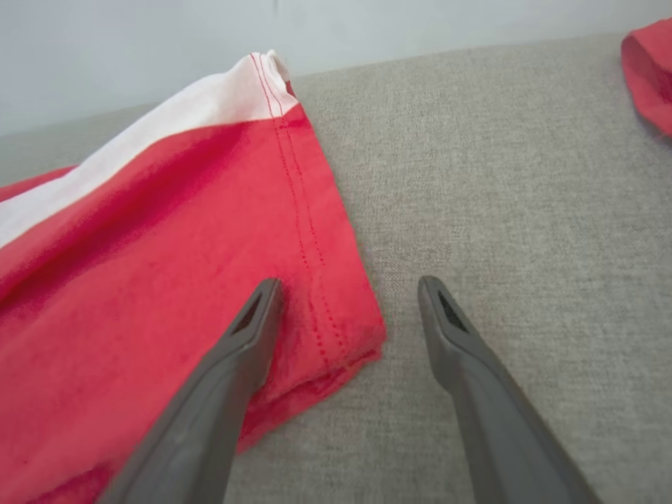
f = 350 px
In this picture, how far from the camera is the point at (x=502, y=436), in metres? Depth: 0.059 m.
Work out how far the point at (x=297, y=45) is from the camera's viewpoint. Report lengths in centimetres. Its depth is about 36.3 cm.
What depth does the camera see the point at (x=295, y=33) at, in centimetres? 35.6 cm or so.
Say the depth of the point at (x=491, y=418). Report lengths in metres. 0.062 m.
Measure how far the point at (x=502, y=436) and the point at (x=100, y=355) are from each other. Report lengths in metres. ~0.131 m
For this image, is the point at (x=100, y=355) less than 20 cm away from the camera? yes
